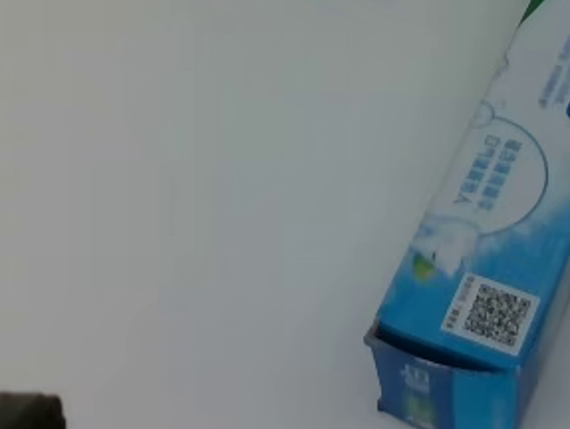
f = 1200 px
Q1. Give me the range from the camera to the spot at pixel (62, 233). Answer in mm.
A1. 415 mm

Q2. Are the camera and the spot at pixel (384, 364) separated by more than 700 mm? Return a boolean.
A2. false

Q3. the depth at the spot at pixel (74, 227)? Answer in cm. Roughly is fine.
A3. 42 cm

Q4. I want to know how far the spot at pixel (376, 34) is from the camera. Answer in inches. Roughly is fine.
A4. 17 in

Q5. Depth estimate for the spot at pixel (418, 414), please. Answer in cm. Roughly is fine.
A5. 35 cm

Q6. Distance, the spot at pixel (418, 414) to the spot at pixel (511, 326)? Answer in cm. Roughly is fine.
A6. 5 cm

